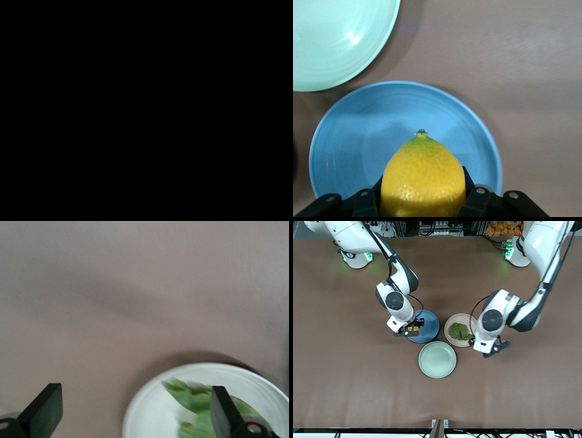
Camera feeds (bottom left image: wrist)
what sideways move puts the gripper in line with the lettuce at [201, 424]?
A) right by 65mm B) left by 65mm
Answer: A)
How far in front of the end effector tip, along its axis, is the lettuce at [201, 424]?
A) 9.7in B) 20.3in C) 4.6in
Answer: C)
